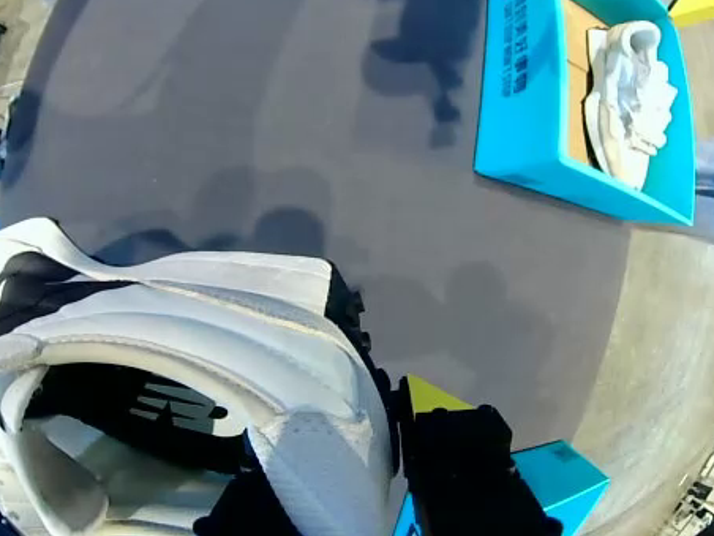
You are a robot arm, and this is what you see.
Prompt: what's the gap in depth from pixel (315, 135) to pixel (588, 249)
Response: ~84 mm.

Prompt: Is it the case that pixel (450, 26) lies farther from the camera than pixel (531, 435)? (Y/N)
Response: N.

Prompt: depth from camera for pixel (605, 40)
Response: ~308 mm.

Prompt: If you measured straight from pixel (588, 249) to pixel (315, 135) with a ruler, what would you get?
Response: ~407 mm.

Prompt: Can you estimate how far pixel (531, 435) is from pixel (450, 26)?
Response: ~617 mm.

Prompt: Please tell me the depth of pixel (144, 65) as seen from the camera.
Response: ~269 mm.

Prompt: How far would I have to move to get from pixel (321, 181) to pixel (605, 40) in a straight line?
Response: ~485 mm.

